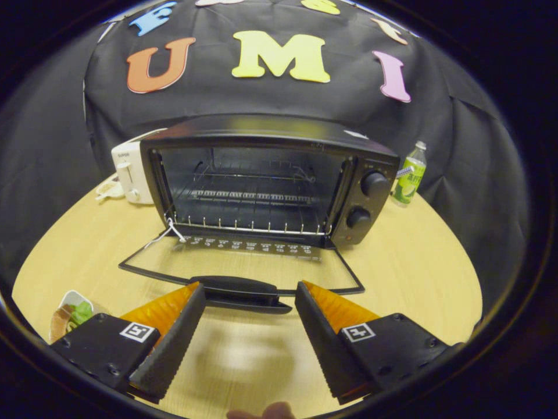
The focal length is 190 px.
What's the distance to the white toaster @ 132,171 from the camera position, in cm?

29.8 centimetres.

I'm wondering how far the small green-labelled plastic bottle @ 410,178 is from the white toaster @ 132,171. (in cm)

67.4 centimetres.

Checking: how far is the small green-labelled plastic bottle @ 410,178 from my camera right now, in cm?

40.5 centimetres.

Order the point at 139,202 and the round pale wooden counter @ 398,273 by distance to the camera: which is closest?

The round pale wooden counter @ 398,273.

Which one is more distant from the lens: the point at 153,173 or the point at 134,131?

The point at 134,131.

I'd like to know the distance between the round pale wooden counter @ 398,273 and the point at 172,110. (in cm)

85.0 centimetres.

The point at 409,174 vs the point at 364,95, which is nearer the lens?

The point at 409,174.

How long would a straight line from the point at 239,109 to the point at 153,173 be, in cm?

49.3 centimetres.

